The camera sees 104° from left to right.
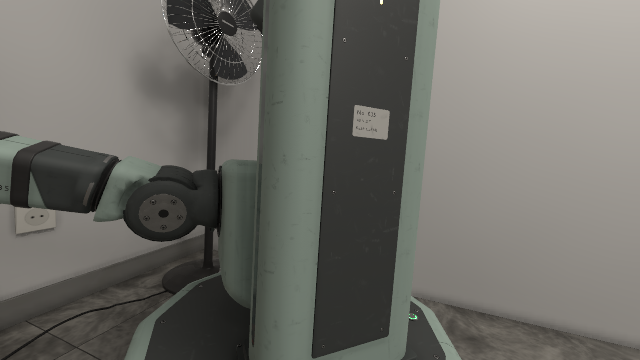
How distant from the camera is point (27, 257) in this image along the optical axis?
0.73m

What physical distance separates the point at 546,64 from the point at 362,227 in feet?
3.20

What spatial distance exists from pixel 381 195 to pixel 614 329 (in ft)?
3.62

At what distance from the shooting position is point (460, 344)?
75.2cm

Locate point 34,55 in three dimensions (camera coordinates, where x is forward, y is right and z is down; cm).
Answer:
(70.2, -79.3, -34.6)

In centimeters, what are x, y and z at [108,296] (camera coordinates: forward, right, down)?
(87.2, -72.9, 40.2)

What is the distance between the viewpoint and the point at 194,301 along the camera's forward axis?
1.523ft

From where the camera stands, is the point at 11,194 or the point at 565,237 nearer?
the point at 11,194

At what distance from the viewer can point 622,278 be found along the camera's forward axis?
78.7 cm

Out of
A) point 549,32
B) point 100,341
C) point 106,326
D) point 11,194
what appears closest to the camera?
point 11,194

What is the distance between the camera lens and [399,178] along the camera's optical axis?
29.6 centimetres

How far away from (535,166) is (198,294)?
1.06m

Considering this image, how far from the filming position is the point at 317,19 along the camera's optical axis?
0.779ft

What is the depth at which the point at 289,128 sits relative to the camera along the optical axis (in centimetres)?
24.2

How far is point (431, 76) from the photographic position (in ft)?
1.01

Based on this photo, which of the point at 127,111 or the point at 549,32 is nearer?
the point at 549,32

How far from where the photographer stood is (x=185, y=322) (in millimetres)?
406

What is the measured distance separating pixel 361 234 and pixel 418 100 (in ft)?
0.56

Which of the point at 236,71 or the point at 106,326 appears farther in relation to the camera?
the point at 236,71

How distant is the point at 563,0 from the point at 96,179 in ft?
4.23

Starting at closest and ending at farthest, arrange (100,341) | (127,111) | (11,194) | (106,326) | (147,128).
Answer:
(11,194) < (100,341) < (106,326) < (127,111) < (147,128)

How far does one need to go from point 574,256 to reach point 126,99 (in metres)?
1.64

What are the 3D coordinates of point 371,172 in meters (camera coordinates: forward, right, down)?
(0.279, 0.057, -0.008)
